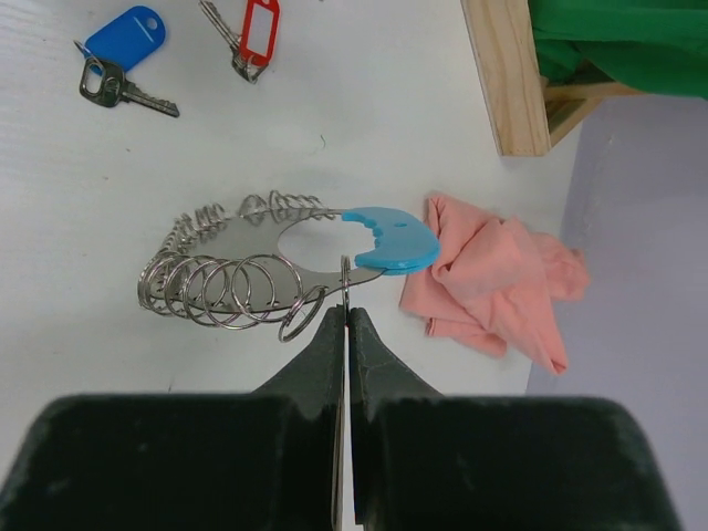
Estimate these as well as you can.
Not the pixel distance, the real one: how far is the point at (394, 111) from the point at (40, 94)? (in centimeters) 24.5
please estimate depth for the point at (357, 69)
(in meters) 0.332
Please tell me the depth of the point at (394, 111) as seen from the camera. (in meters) 0.362
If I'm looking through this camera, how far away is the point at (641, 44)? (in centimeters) 32.5
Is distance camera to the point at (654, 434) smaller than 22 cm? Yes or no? no
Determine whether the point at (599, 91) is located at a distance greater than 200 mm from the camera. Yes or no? yes
